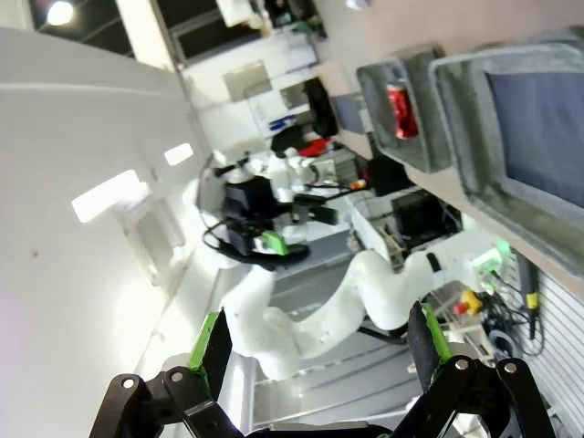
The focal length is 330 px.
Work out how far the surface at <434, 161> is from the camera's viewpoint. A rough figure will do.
2 feet
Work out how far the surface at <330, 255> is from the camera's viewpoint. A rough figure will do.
18 feet
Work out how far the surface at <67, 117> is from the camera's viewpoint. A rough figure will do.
7 feet
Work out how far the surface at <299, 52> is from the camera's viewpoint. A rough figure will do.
18 feet
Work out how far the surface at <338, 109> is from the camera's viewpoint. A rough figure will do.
7 feet
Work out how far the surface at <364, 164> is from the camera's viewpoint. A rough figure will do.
6 feet
